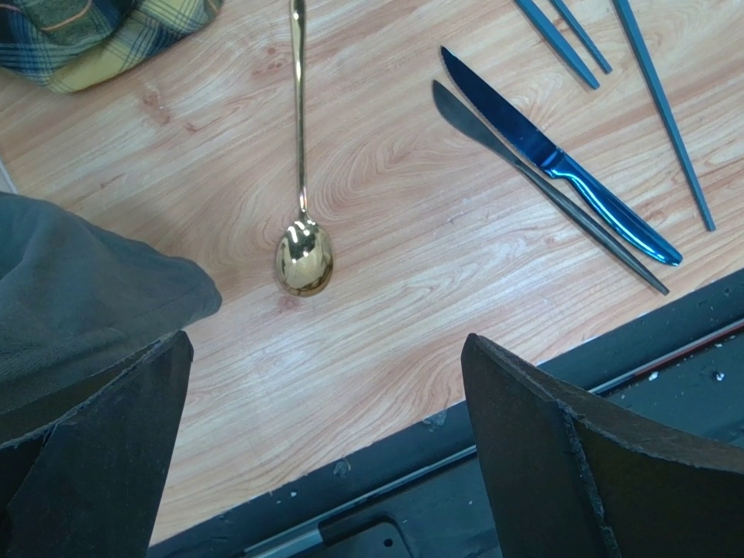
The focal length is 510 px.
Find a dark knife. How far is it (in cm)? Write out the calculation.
Location: (454, 111)
Edge pixels: (432, 92), (641, 278)
Apparent size = sqrt((641 - 432)^2 + (278 - 92)^2) = 280 px
Physical size ≈ 19.3 cm
Distance from the camera = focal length * physical size / apparent size = 510 * 19.3 / 280 = 35.2 cm
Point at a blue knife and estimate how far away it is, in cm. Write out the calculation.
Location: (536, 148)
Edge pixels: (446, 68), (671, 265)
Apparent size = sqrt((671 - 446)^2 + (265 - 68)^2) = 299 px
Physical size ≈ 20.2 cm
Distance from the camera = focal length * physical size / apparent size = 510 * 20.2 / 299 = 34.5 cm
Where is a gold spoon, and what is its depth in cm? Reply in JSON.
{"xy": [306, 245], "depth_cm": 34.7}
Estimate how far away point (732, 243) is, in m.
0.34
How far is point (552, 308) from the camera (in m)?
0.35
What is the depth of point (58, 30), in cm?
32.0
